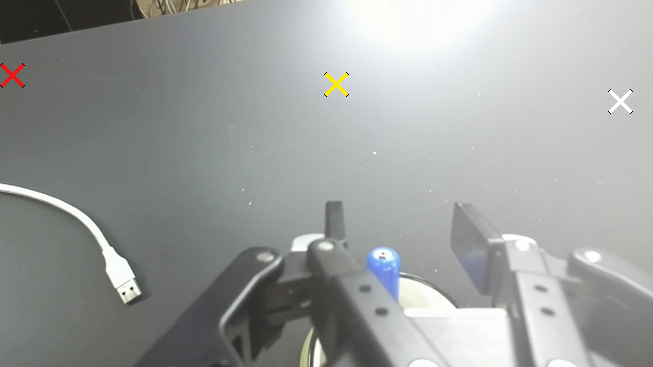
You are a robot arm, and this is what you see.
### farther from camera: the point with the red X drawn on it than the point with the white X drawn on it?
No.

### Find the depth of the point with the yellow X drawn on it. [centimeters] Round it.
~39 cm.

